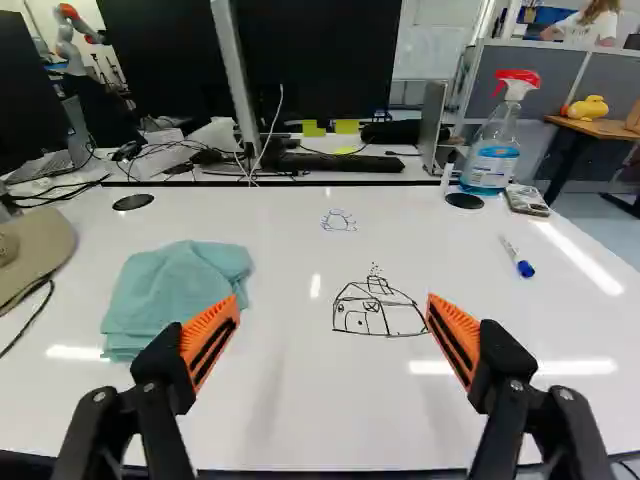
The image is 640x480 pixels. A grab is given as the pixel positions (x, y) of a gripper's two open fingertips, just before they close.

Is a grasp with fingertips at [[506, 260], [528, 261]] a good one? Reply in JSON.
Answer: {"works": true}

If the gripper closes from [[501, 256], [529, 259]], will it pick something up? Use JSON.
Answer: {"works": true}

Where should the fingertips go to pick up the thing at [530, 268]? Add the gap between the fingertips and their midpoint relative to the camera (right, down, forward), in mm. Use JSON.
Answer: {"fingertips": [[501, 257], [532, 261]], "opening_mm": 49, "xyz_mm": [322, 15, 408]}

